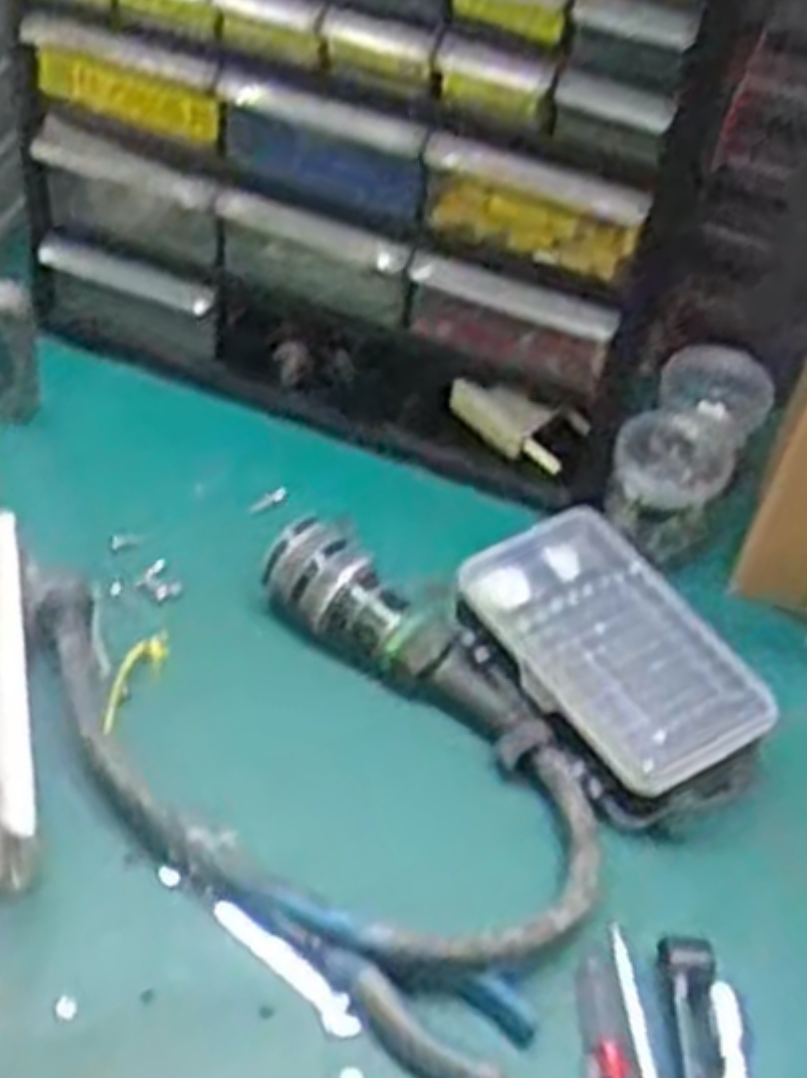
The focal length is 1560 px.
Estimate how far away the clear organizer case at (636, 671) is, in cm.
80.8
